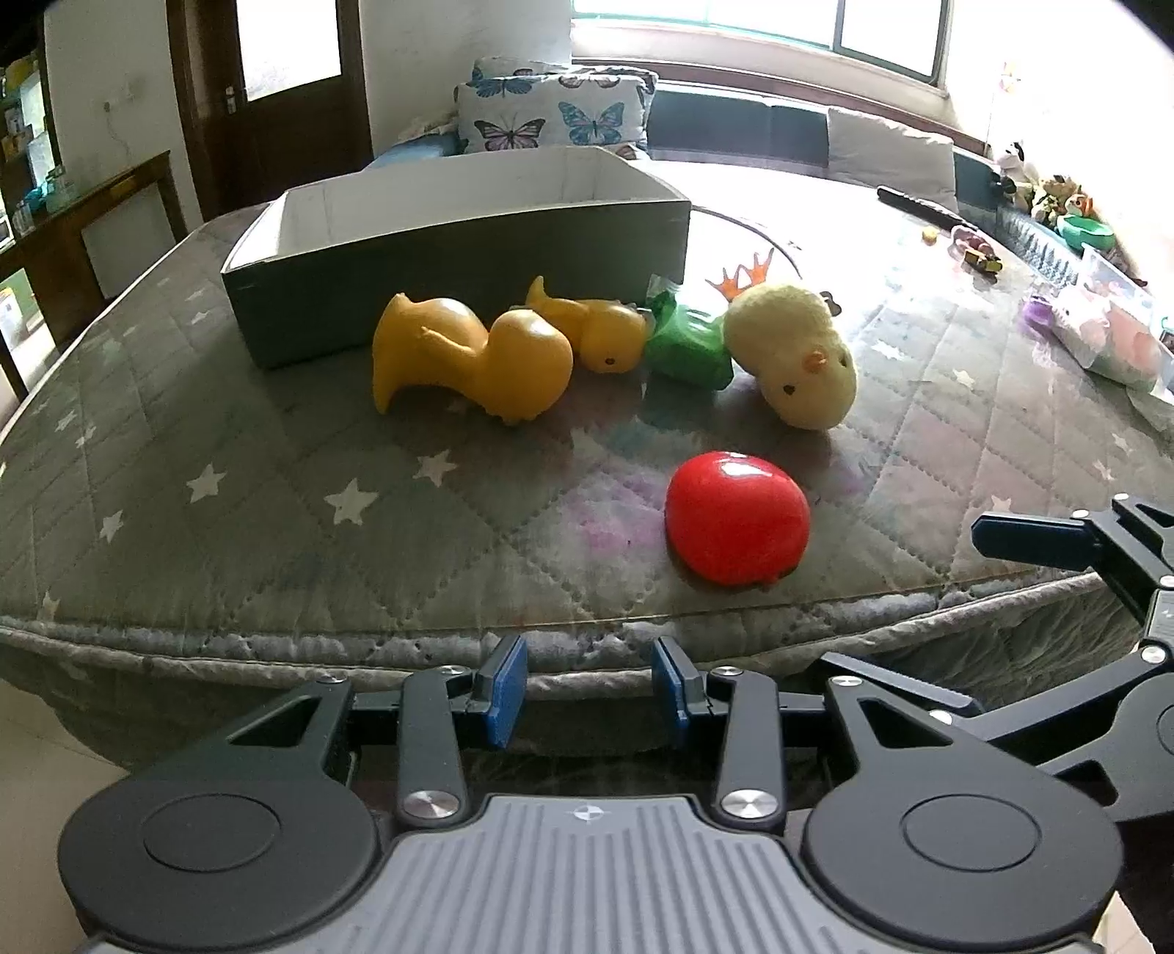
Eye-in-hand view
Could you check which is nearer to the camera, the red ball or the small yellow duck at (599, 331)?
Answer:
The red ball.
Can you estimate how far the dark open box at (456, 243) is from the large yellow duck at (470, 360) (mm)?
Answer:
94 mm.
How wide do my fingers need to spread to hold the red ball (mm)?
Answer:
55 mm.
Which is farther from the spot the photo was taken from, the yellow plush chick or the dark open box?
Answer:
The dark open box.
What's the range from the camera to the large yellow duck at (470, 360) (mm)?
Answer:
225 mm.
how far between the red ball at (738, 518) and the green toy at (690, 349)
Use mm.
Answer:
106 mm.
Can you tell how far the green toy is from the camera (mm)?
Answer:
254 mm.
